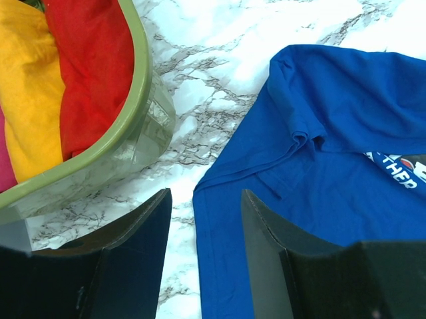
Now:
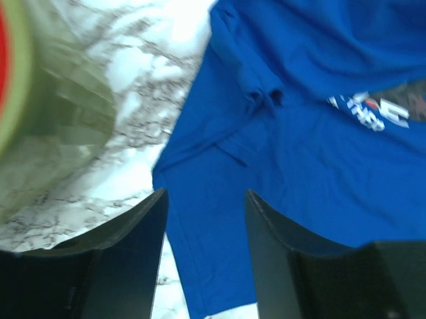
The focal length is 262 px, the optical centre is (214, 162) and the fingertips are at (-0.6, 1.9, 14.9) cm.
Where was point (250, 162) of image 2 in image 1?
[284, 196]
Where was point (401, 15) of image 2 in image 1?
out of view
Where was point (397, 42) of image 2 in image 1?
out of view
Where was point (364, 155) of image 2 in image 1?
[393, 209]
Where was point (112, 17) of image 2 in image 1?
[187, 53]
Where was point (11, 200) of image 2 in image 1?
[71, 191]
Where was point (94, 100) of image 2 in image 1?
[161, 118]
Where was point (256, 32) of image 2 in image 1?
[308, 83]
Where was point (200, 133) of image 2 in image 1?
[244, 162]
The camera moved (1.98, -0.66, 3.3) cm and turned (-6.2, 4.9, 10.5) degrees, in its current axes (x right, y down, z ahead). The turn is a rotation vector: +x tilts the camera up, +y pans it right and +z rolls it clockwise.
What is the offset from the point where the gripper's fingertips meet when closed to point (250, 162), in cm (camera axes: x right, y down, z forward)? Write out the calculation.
Same point in image 1: (284, 196)
Lens distortion: small
Corrected for the turn = (284, 196) rotated by (6.2, -4.9, -10.5) degrees = (263, 156)
Shift in x = 263 - 250 = 13 px
Pixels from centre = 263 - 214 = 49 px
Depth = (focal length * move right - pixels from centre * move ahead) / shift = (262 * 1.98 - 49 * 3.3) / 13 = (518.76 - 161.7) / 13 = 357.06 / 13 = 27.5 cm
Right of the camera = (x - centre x) * depth / focal length = (250 - 214) * 27.5 / 262 = 3.8 cm
Down from the camera = (y - centre y) * depth / focal length = (162 - 162) * 27.5 / 262 = 0.0 cm
Offset = (right, down, depth) - fingertips = (3.8, 0.0, 27.5) - (-0.6, 1.9, 14.9) = (4.4, -1.9, 12.6) cm
Between the fingers? no
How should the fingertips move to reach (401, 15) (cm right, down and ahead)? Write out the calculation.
Same point in image 1: out of view, so can't triangulate
Depth by eye ≈ 21.4 cm
Right of the camera ≈ 15.4 cm
Down from the camera ≈ -12.2 cm
Offset = (right, down, depth) - fingertips = (15.4, -12.2, 21.4) - (-0.6, 1.9, 14.9) = (16.0, -14.1, 6.5) cm
Between the fingers? no
